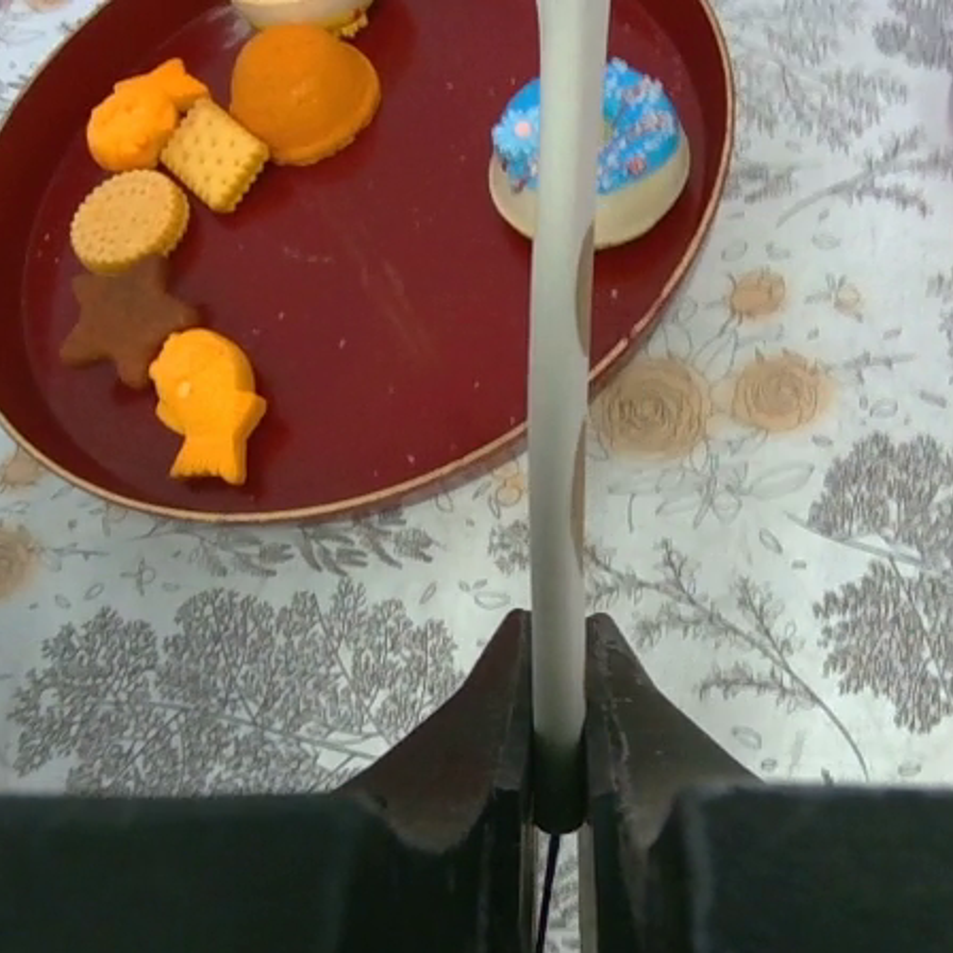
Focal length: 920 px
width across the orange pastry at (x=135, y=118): 1.3 inches.
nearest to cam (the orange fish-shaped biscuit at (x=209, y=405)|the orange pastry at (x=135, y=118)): The orange fish-shaped biscuit.
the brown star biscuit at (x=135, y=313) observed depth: 13.0 inches.
